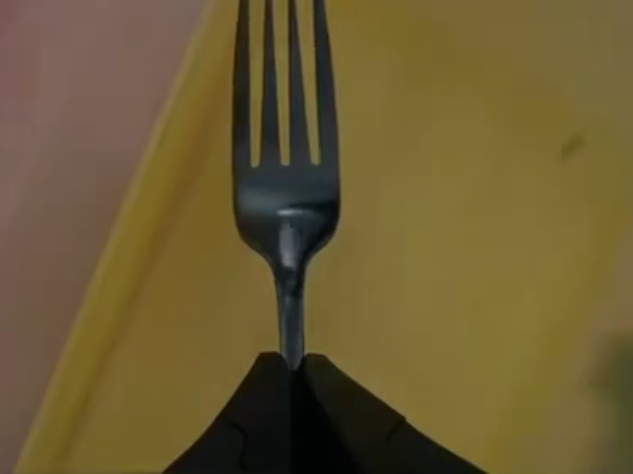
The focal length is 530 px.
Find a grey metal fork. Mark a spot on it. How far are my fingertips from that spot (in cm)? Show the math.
Where the fingertips would meet: at (302, 382), depth ~ 11.0 cm
Grey metal fork: at (284, 175), depth ~ 10.5 cm
Forward = object depth - fingertip depth = 10.5 - 11.0 = -0.5 cm
Right of the fingertips ~ -0.4 cm
Down from the fingertips ~ -4.2 cm
Total distance = sqrt(forward**2 + right**2 + down**2) = sqrt((-0.5)**2 + (-0.4)**2 + (-4.2)**2) = 4.2 cm
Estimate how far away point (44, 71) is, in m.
0.16
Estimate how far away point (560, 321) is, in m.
0.21
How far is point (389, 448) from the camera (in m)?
0.07
